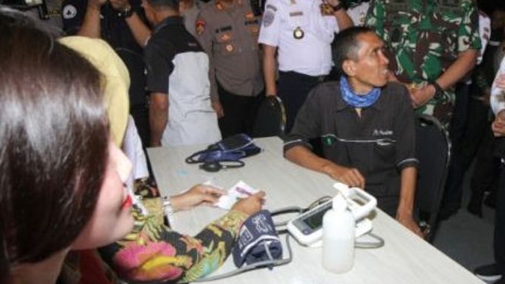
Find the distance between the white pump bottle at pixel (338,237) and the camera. 104 cm
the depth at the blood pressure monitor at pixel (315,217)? 120 cm
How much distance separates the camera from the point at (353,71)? 171 cm
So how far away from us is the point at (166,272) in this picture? 99 cm
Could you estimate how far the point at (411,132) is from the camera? 168 cm
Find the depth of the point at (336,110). 172 cm
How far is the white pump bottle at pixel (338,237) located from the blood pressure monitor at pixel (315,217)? 17 cm
